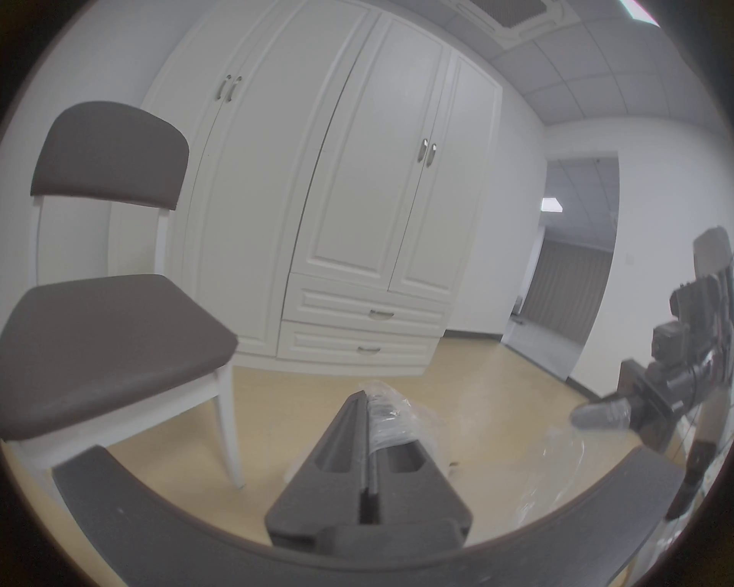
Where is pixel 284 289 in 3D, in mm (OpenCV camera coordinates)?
(-301, -16, 691)

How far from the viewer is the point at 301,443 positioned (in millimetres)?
503

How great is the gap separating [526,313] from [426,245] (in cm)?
626.3

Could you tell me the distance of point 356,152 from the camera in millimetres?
619

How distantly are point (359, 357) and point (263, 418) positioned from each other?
47.8 cm

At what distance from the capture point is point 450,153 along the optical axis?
28.45 inches

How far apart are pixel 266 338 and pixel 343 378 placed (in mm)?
397

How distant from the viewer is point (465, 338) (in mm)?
1938

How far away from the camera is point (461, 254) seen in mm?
901

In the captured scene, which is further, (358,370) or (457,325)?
(457,325)

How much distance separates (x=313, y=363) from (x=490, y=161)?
1.32 meters

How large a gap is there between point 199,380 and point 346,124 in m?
0.82

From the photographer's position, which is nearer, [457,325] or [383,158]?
[383,158]

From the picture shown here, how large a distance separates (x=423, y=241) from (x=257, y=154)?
711 mm

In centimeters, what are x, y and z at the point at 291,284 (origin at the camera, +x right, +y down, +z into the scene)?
(-27.1, -3.4, 69.1)

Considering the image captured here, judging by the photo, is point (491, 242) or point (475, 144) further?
point (491, 242)

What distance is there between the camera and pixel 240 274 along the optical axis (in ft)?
2.05

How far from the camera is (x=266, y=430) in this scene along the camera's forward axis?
506 mm

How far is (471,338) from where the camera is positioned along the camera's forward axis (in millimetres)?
1974

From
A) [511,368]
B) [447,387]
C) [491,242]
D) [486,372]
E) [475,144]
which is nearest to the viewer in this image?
[475,144]

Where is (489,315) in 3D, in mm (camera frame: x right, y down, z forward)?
(1343, 232, 1957)

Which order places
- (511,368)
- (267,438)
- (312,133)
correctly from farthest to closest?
(511,368) → (312,133) → (267,438)

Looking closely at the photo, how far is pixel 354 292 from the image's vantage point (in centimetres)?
77.5
